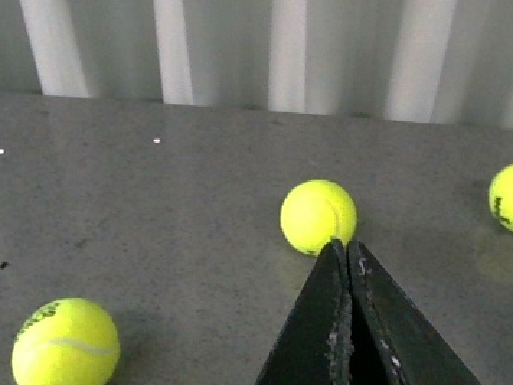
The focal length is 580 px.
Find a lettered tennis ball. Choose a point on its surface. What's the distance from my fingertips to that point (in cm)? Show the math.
Where the fingertips would meet: at (333, 265), depth ≈ 10.2 cm
Lettered tennis ball: at (68, 348), depth ≈ 36.2 cm
Forward = object depth - fingertip depth = 36.2 - 10.2 = 26.0 cm
Right of the fingertips ≈ -14.5 cm
Down from the fingertips ≈ 10.8 cm
Distance = √(forward² + right² + down²) = √(26.0² + (-14.5)² + 10.8²) = 31.7 cm
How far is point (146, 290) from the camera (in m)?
0.478
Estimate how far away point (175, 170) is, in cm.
62.0
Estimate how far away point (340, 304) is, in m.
0.080
